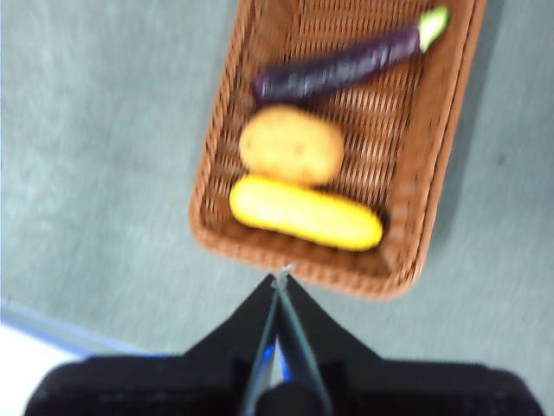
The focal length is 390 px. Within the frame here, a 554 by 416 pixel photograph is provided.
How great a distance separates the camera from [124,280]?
0.41m

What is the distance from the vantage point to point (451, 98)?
294 millimetres

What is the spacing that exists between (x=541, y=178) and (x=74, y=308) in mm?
474

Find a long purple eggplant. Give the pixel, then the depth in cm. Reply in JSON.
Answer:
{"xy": [346, 64], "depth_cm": 33.1}

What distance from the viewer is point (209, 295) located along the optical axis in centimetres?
39.1

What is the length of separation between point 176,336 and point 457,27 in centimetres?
37.5

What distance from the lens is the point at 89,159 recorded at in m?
0.44

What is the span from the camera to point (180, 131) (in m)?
0.42

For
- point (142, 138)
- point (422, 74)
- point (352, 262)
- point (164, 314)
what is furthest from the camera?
point (142, 138)

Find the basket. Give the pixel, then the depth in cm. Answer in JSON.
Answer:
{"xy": [433, 186], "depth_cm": 28.9}

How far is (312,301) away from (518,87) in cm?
33.0

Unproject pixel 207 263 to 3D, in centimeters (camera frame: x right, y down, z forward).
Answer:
(-7.7, 5.8, 39.5)

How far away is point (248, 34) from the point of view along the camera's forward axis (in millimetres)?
331

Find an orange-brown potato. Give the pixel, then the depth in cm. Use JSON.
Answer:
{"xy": [291, 146], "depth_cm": 31.0}

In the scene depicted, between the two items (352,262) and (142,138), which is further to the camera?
(142,138)

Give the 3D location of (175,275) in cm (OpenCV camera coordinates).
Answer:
(-11.2, 7.0, 40.2)

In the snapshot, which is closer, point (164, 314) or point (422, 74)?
point (422, 74)

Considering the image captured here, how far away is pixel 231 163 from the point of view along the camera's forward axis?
35.4 centimetres

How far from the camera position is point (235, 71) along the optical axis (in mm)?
329

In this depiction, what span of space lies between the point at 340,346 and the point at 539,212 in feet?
1.03
